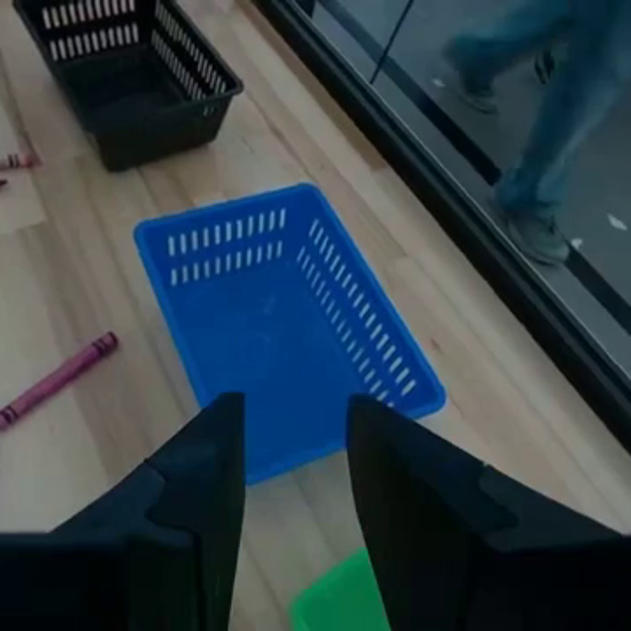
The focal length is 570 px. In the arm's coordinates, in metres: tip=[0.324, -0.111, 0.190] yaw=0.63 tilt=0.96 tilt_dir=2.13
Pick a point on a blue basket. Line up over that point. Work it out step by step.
Blue basket: at (286, 326)
Spot straight below the gripper: (231, 591)
Error right in the picture ≈ 0.031 m
Error up in the picture ≈ 0.148 m
Picture right, in the arm's axes = (cos(yaw), sin(yaw)) = (cos(0.63), sin(0.63)) = (0.808, 0.589)
Picture up, in the arm's axes = (-sin(yaw), cos(yaw)) = (-0.589, 0.808)
Move = error right * picture right + error up * picture up = 0.031 * (0.808, 0.589) + 0.148 * (-0.589, 0.808) = (-0.062, 0.138) m
Goal = tip + move = (0.324, -0.111) + (-0.062, 0.138) = (0.262, 0.027) m
Length of the move = sqrt((-0.062)^2 + 0.138^2) = 0.151 m
Already lined up (within 0.02 m)? 0.151 >= 0.02, so no
